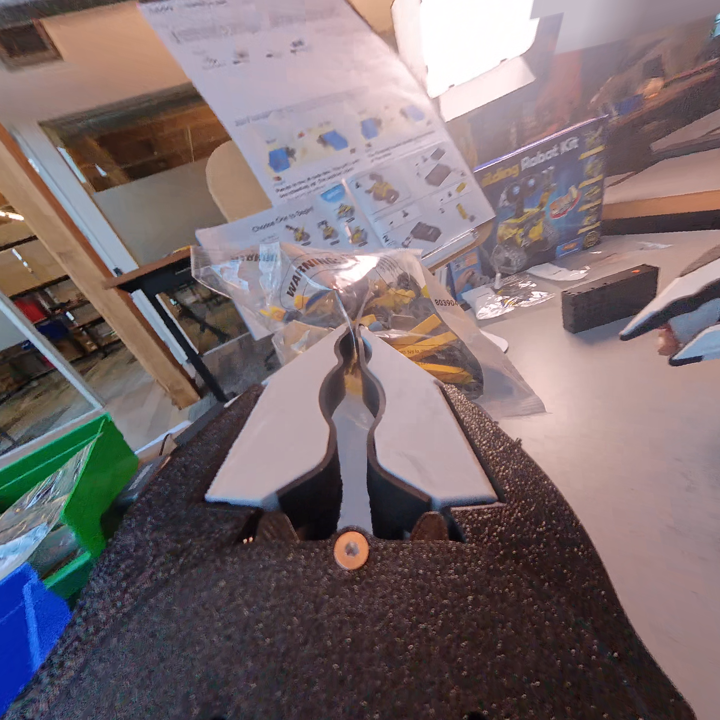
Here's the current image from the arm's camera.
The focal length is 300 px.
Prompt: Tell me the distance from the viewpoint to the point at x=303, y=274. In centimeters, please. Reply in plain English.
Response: The point at x=303, y=274 lies at roughly 15.4cm from the camera.

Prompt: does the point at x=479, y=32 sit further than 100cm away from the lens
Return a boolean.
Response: false

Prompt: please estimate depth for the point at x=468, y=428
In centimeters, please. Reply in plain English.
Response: The camera sees the point at x=468, y=428 at a depth of 8.2cm.

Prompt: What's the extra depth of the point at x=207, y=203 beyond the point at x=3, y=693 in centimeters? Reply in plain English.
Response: With the point at x=3, y=693 set to zero depth, the point at x=207, y=203 sits at 307.5cm.

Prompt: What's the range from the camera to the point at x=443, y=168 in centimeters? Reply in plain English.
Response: The picture puts the point at x=443, y=168 at a depth of 41.1cm.

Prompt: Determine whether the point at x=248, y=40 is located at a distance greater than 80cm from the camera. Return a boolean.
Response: false

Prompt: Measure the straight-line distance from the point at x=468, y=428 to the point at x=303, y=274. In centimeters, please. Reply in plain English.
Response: Measured point to point, the point at x=468, y=428 and the point at x=303, y=274 are 11.1cm apart.

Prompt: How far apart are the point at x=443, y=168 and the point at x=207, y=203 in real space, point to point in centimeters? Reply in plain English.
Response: As the crow flies, the point at x=443, y=168 to the point at x=207, y=203 is 370.8cm.

